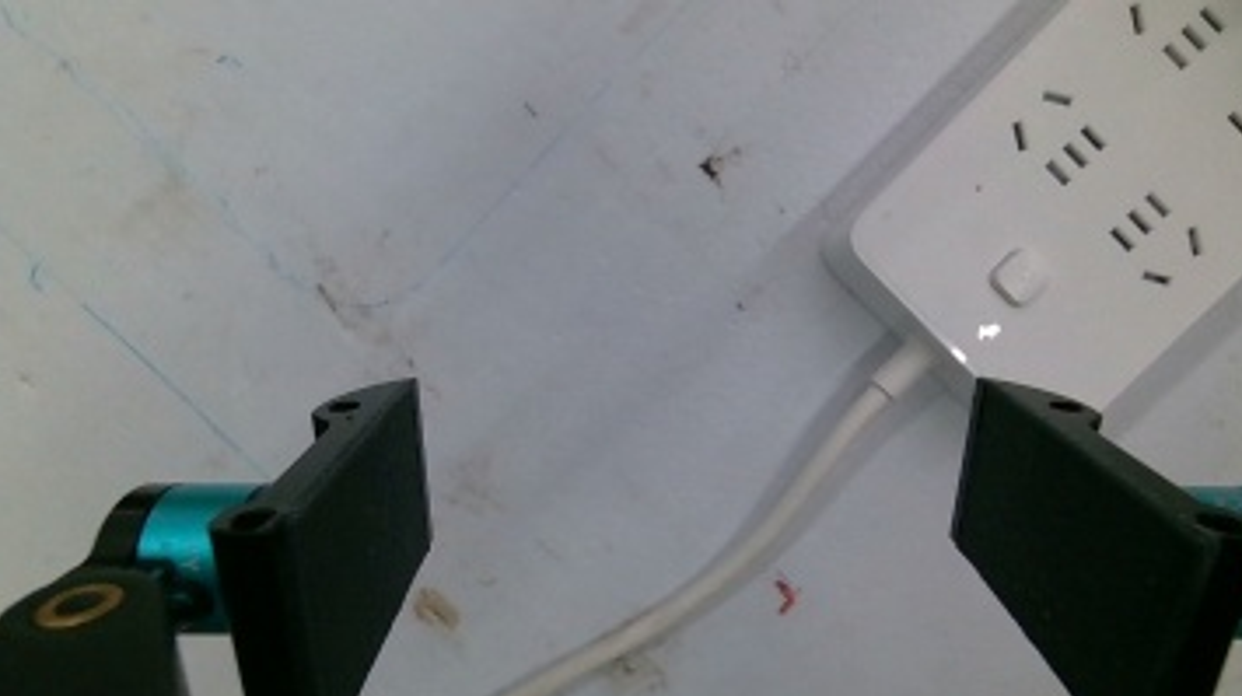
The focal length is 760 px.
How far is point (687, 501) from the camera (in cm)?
23.9
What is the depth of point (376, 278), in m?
0.236
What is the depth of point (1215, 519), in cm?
7.1
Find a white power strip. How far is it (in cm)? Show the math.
Location: (1159, 138)
Edges: (1019, 55), (1239, 275)
Size in pixels = √((1239 − 1019)² + (275 − 55)²) = 311 px
Actual size ≈ 8.4 cm
Depth = focal length × actual size / size in pixels = 760 × 8.4 / 311 = 20.5 cm
